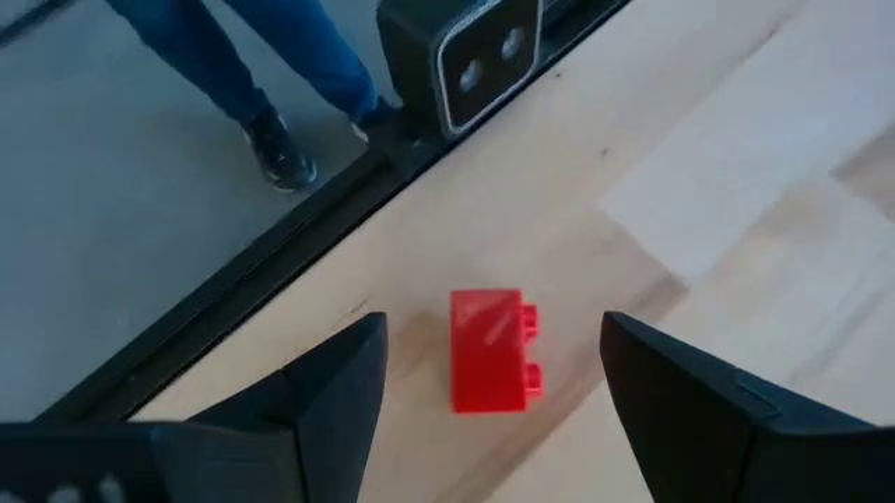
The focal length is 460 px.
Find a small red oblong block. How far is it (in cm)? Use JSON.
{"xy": [492, 351], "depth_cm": 12.1}
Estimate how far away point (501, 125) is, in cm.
17.7
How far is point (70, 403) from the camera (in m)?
0.150
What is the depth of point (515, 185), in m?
0.168
